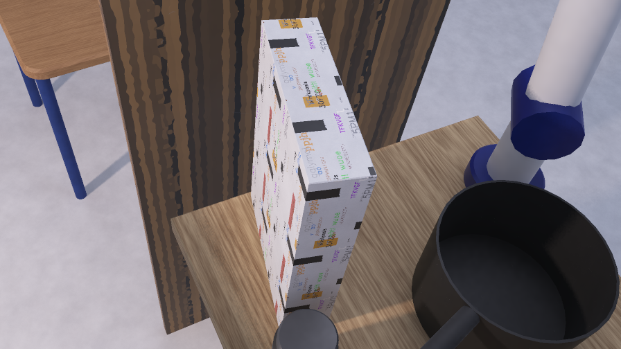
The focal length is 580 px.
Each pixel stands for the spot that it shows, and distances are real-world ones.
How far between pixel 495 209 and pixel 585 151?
1.336 m

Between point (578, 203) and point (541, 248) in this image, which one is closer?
point (541, 248)

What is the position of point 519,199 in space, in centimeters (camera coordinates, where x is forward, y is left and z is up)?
(70.4, -25.4, -3.0)

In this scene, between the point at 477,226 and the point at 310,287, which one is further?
the point at 477,226

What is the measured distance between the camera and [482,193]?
69.6 cm

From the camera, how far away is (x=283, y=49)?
52.3 centimetres

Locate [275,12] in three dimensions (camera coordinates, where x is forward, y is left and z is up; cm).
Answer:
(75.9, 4.6, 21.2)

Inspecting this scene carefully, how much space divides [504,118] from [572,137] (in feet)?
4.312

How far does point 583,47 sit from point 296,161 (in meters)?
0.343

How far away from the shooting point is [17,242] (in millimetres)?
1451

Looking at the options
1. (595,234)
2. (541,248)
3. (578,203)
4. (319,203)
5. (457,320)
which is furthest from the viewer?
(578,203)

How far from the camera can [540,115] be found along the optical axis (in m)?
0.661

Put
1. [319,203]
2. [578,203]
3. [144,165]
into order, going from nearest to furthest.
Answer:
[319,203] < [144,165] < [578,203]

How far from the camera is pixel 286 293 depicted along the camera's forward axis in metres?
0.583

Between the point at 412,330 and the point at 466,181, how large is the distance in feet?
0.795

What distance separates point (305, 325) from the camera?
55.0cm

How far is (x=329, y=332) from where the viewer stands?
549mm

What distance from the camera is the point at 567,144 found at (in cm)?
68.4

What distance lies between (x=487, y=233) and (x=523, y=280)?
0.241 ft

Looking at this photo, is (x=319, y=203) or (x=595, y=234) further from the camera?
(x=595, y=234)

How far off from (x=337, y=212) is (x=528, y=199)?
12.99 inches

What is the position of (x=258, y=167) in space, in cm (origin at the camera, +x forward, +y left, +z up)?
(67.5, 6.1, 0.8)

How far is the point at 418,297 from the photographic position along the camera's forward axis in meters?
0.679
